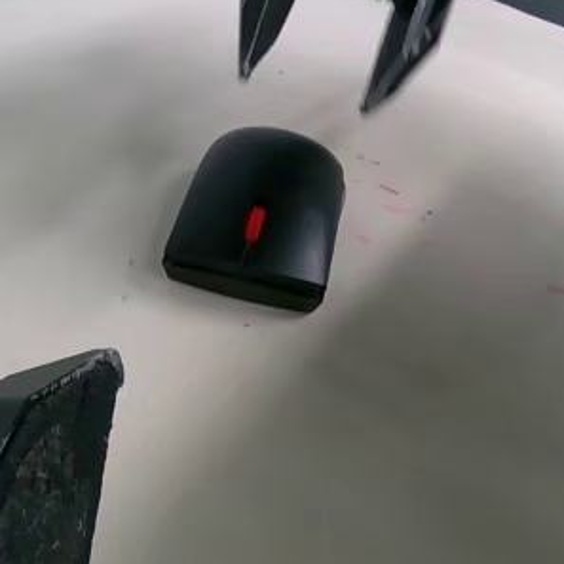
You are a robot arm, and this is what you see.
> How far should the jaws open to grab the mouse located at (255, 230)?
2.3 in
